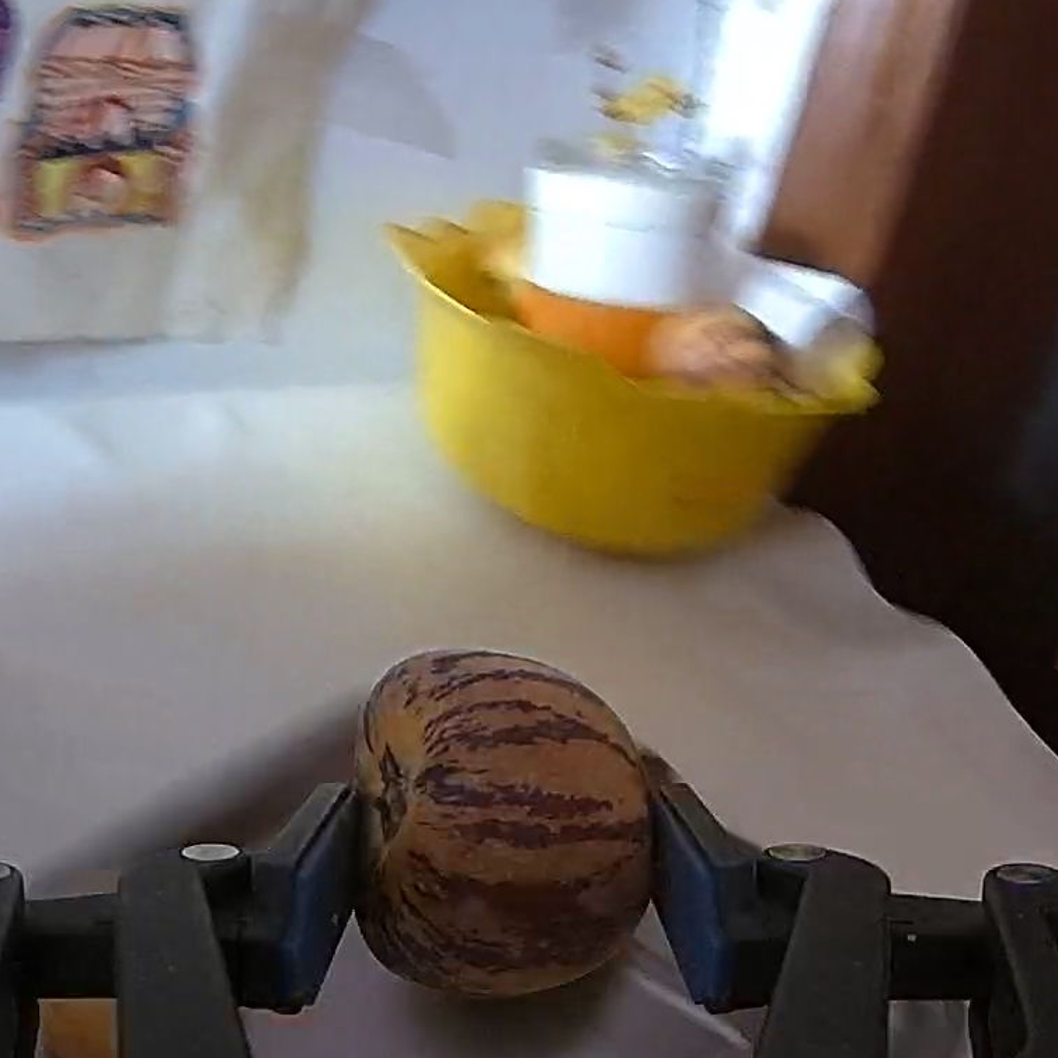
Is the striped tan-and-purple melon-like fruit located at (504, 790) too wide for fingers limited to a 60mm opening?
Answer: No.
the move from the yellow bowl located at (605, 460) to the striped tan-and-purple melon-like fruit located at (504, 790) in camera left/right, up/down, forward/back? I need it in mm.
Answer: Left: 38mm, down: 63mm and back: 274mm.
